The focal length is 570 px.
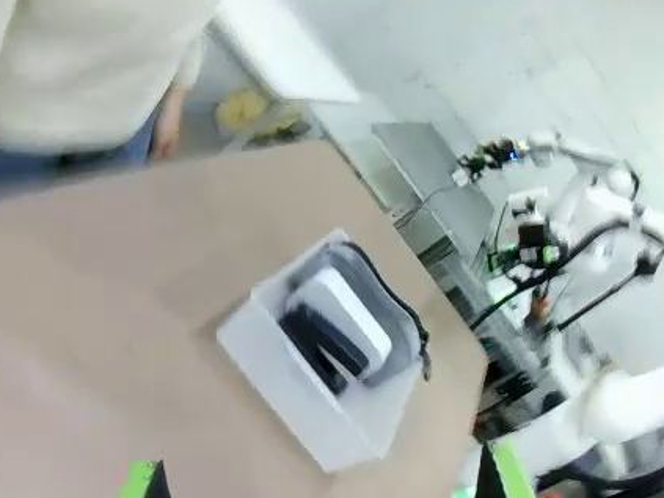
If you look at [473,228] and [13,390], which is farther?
[473,228]

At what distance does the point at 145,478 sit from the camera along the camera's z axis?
0.395 feet

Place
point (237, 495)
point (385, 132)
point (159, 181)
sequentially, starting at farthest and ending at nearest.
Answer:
point (385, 132) → point (159, 181) → point (237, 495)

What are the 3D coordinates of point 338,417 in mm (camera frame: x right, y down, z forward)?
(8, 166, 547)

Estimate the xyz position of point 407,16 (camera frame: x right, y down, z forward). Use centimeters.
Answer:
(45.7, -135.9, 313.5)

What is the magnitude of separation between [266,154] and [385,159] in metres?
1.215

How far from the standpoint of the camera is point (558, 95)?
9.827 feet

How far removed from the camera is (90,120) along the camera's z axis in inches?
25.00

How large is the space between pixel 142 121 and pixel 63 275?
0.330 metres

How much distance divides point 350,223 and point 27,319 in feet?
2.260

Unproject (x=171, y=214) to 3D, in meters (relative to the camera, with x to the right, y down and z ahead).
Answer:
(-0.185, -0.042, 0.643)

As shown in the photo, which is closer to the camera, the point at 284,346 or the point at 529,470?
the point at 284,346

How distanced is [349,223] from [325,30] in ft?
8.058

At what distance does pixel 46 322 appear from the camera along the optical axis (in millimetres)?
424

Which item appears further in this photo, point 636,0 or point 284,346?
point 636,0

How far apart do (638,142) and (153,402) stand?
3190 millimetres

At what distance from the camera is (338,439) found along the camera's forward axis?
55.4 cm

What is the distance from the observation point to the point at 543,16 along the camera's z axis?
2.866 meters

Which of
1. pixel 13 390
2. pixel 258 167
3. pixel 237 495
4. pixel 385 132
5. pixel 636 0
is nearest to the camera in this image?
pixel 13 390

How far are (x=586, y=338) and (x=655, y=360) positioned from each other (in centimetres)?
80.6

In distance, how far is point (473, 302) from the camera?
2.052 metres

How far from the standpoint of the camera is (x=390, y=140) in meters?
2.014

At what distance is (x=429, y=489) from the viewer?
715 millimetres
